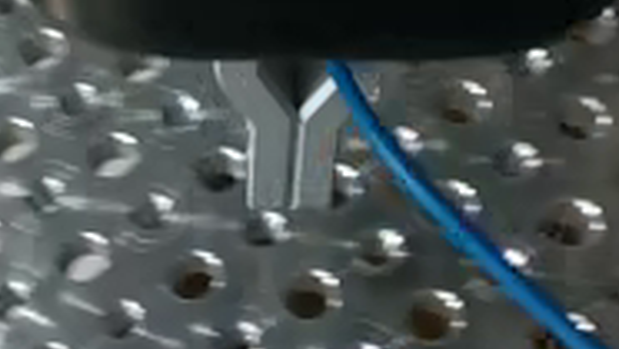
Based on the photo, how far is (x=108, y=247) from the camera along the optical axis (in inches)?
6.88

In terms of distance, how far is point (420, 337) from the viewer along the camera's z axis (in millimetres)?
168

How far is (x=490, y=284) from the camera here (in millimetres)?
171

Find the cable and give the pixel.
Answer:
(500, 277)

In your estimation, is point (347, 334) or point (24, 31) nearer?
point (347, 334)

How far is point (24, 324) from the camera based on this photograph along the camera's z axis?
169mm

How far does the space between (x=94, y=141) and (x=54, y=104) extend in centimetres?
1.2

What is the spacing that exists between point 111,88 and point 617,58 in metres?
0.093

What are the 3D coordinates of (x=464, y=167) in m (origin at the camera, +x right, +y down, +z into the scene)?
(0.027, -0.001, 0.180)

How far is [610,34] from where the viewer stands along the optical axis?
0.191 m

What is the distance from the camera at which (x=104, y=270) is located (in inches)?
6.81

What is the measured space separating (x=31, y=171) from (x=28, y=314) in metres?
0.027

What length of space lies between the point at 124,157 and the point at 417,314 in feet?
0.194

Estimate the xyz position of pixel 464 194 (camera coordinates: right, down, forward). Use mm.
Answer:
(27, 3, 178)

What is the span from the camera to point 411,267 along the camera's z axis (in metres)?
0.172

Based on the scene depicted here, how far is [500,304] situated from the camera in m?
0.169

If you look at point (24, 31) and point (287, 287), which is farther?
point (24, 31)
